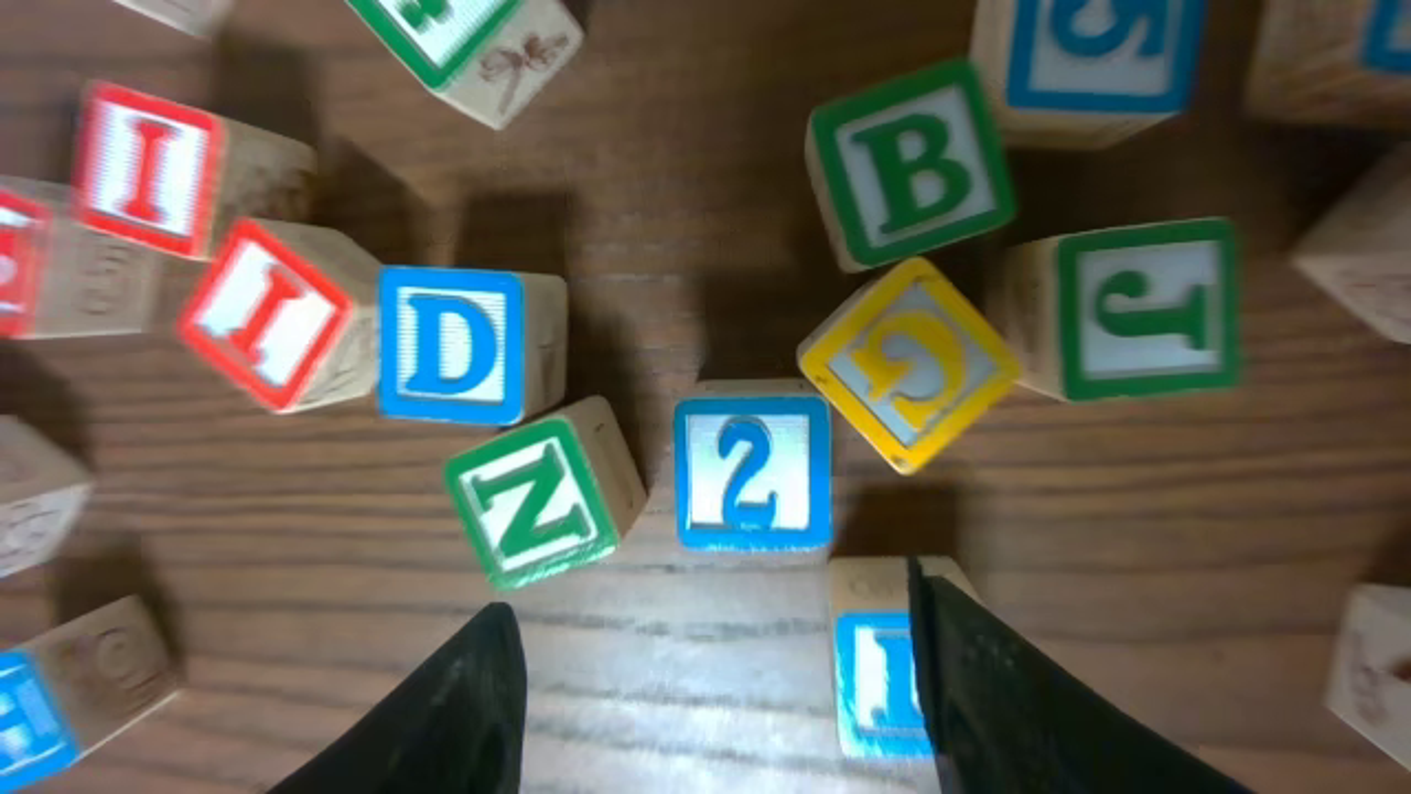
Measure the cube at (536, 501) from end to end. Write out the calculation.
Real size ~ 3.7 cm
Opposite edges: (465, 531), (630, 463)
Size in the image = sqrt((630 - 465)**2 + (531 - 463)**2) = 178 px
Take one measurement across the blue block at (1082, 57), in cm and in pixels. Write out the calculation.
Real size ~ 3.0 cm
Opposite edges: (1010, 57), (1198, 57)
Size in the image = 1198 - 1010 = 188 px
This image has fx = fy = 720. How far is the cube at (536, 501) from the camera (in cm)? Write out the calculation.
Distance from the camera = focal length * real size / size in the image = 720 * 3.7 / 178 = 15.0 cm
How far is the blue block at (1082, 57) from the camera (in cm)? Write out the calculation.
Distance from the camera = focal length * real size / size in the image = 720 * 3.0 / 188 = 11.5 cm
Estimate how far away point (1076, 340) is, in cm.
12.7
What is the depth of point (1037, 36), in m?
0.12
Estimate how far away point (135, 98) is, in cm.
14.2
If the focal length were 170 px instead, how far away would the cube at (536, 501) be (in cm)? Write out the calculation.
Distance from the camera = focal length * real size / size in the image = 170 * 3.7 / 178 = 3.5 cm
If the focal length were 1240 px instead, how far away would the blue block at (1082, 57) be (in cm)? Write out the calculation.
Distance from the camera = focal length * real size / size in the image = 1240 * 3.0 / 188 = 19.8 cm
